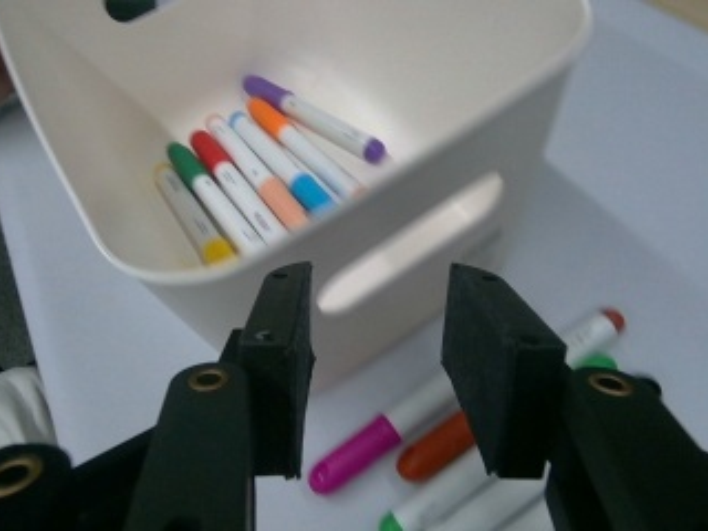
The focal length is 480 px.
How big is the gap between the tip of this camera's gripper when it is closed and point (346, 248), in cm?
4.0

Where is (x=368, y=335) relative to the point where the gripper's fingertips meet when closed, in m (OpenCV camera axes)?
(0.003, 0.026, 0.112)

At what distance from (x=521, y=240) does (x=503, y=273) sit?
26 millimetres

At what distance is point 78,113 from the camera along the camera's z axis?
0.838 feet

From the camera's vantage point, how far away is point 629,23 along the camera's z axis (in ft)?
1.235

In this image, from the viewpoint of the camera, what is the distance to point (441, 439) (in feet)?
0.739

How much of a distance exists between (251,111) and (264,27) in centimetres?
6.4

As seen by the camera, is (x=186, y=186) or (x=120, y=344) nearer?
(x=120, y=344)

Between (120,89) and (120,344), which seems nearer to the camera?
(120,344)

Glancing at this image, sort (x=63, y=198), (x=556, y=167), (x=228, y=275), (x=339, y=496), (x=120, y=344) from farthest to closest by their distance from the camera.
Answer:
(x=63, y=198) → (x=556, y=167) → (x=120, y=344) → (x=339, y=496) → (x=228, y=275)

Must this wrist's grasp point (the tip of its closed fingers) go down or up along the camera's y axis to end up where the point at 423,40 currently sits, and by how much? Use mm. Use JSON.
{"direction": "up", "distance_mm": 131}

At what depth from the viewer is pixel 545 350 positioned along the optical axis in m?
0.071

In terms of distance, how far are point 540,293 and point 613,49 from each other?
0.218 meters

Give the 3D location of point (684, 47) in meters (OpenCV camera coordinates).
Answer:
(0.238, -0.157, 0.356)

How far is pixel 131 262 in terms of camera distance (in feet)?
0.467

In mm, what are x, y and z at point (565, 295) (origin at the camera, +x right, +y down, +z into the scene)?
(116, 16, 269)

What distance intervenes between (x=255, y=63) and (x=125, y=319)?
21.2 centimetres

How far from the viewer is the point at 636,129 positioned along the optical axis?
1.058 feet

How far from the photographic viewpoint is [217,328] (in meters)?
0.155

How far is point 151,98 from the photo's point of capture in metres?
0.338

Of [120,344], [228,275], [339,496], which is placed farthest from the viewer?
[120,344]

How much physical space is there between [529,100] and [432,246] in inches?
2.56

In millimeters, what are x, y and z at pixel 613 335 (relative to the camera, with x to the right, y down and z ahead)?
(129, 35, 245)

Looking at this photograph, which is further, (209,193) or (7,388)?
(7,388)

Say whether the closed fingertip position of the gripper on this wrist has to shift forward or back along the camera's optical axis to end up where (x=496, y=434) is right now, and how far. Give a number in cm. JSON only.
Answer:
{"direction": "back", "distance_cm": 3.7}

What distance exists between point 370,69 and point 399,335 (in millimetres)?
186

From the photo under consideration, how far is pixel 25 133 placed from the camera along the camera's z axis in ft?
1.294
